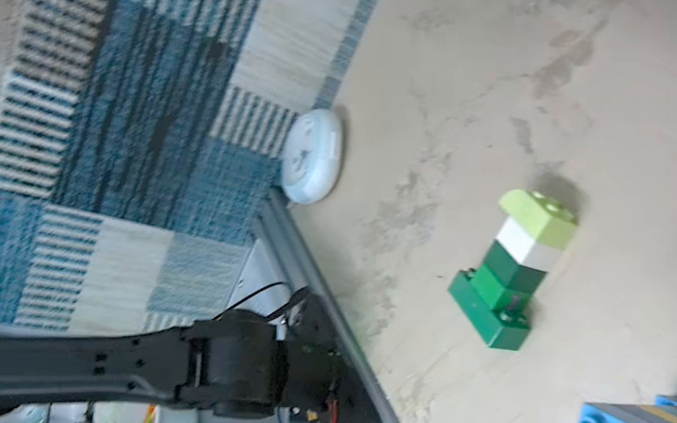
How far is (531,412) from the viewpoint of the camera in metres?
0.354

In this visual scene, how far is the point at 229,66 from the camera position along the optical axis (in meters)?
0.729

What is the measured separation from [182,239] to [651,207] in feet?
2.141

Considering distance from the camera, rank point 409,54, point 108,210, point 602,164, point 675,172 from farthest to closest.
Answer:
point 108,210 → point 409,54 → point 602,164 → point 675,172

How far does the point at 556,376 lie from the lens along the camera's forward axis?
0.343 meters

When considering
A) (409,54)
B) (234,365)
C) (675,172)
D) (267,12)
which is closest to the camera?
(675,172)

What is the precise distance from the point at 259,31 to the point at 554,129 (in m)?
0.434

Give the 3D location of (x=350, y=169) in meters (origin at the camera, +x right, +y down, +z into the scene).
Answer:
(0.020, -0.043, 0.641)

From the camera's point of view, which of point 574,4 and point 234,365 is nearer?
point 574,4

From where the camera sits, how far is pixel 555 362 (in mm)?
347

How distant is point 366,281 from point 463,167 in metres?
0.159

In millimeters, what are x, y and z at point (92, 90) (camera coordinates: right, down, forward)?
(-265, -122, 700)

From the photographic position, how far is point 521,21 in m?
0.452

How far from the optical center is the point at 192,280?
858mm

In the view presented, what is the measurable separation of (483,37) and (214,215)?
46.9cm

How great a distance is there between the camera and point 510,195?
1.231 ft

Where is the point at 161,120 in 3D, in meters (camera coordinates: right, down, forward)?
(-0.205, -0.099, 0.738)

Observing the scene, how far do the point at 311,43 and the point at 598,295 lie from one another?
1.711ft

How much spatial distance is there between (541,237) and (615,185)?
0.059 m

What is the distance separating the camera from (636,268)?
12.25 inches

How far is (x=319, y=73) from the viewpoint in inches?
30.14

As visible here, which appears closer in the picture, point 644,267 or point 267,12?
point 644,267
